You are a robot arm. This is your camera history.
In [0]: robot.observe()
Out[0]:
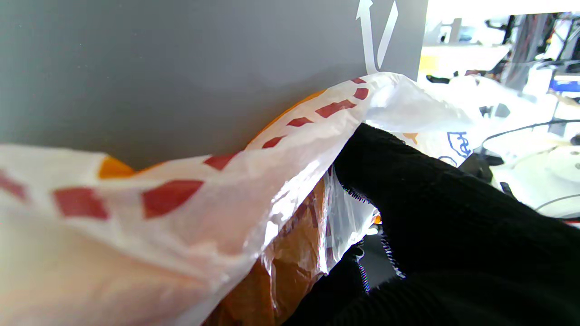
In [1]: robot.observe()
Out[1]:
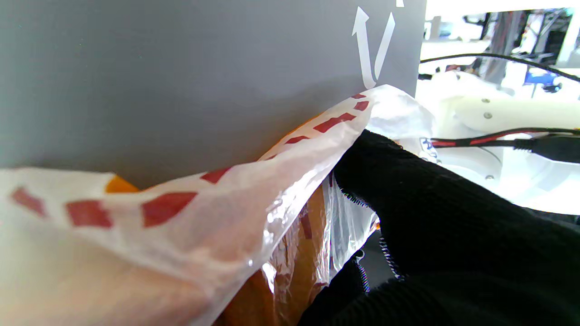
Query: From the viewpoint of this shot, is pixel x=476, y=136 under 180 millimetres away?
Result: no
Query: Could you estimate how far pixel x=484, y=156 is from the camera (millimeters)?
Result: 239 millimetres
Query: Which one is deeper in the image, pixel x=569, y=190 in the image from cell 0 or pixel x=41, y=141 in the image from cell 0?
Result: pixel x=569, y=190 in the image from cell 0
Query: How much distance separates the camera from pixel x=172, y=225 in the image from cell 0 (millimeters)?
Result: 53 millimetres
